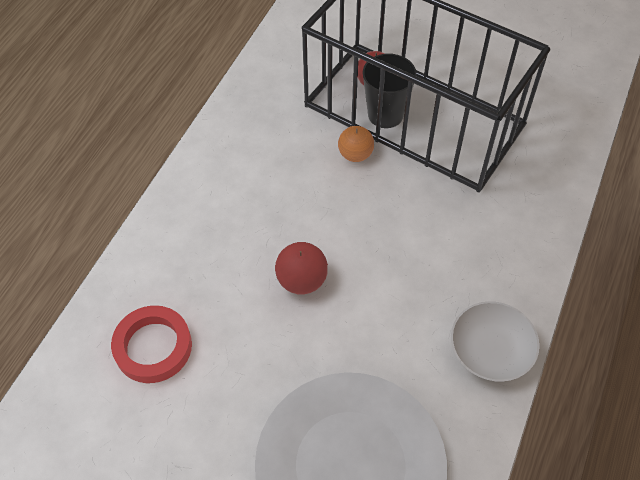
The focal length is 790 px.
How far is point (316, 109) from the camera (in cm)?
138.2
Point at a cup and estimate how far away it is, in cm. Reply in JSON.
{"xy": [391, 83], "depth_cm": 136.7}
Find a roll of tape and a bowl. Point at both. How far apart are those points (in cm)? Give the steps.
Roll of tape: at (139, 322), depth ≈ 115.3 cm
Bowl: at (495, 341), depth ≈ 114.7 cm
Gap across the image ≈ 52.0 cm
Depth gap = 115.3 - 114.7 = 0.6 cm
Distance = √(gap across the image² + depth gap²) = √(52.0² + 0.6²) = 52.0 cm
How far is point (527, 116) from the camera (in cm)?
134.8
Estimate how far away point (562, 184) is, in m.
1.303
